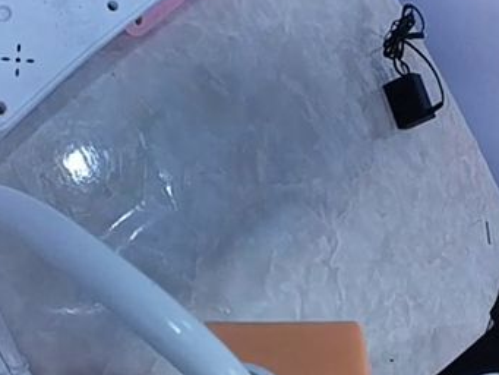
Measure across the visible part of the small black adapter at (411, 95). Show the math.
True span ≈ 5.2 cm
Edge pixels: (402, 74), (423, 121)
Span in pixels = √((423 - 402)² + (121 - 74)²) = 51 px
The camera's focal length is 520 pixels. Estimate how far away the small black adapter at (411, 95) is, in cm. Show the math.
Distance = focal length × true span / span in pixels = 520 × 5.2 / 51 = 53.0 cm
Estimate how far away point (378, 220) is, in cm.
43.7
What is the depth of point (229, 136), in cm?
33.7
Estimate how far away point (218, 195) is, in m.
0.318
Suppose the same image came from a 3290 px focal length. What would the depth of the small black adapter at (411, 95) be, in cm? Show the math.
Distance = focal length × true span / span in pixels = 3290 × 5.2 / 51 = 335.5 cm
